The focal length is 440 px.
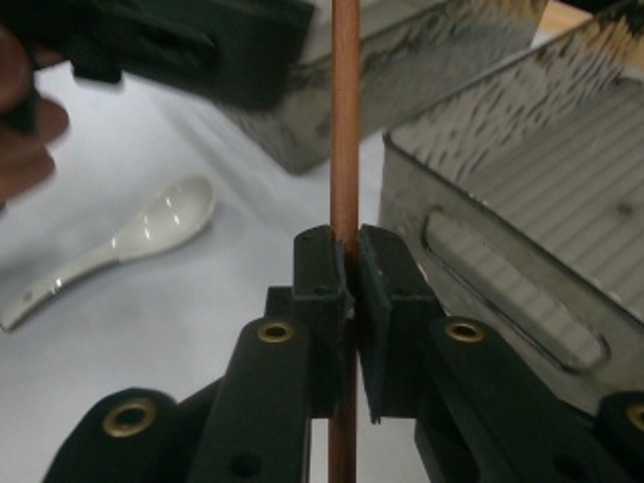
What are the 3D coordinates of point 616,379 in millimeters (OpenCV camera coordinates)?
(101, 47, 154)

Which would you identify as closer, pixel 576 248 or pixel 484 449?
pixel 484 449

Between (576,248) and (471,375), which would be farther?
(576,248)

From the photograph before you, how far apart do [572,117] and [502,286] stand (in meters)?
0.18

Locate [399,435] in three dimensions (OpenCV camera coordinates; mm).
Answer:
(33, 83, 189)

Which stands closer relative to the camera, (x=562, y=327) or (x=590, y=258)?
(x=562, y=327)

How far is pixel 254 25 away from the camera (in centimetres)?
9.2

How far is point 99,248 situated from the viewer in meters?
0.24

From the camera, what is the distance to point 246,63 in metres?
0.10

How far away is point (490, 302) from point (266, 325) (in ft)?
0.48

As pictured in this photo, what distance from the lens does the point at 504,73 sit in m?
0.23

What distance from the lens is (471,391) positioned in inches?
2.25

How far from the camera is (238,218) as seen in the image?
0.27 meters

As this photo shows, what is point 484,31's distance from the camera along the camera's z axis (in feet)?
1.04

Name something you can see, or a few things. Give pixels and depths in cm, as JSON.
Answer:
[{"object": "long brown chopstick", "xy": [343, 121], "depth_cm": 9.8}, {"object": "white spoon", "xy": [127, 246], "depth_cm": 24.5}]

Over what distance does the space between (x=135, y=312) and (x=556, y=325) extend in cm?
19.9

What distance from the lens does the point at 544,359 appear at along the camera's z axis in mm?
180

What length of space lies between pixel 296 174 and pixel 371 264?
0.21 metres
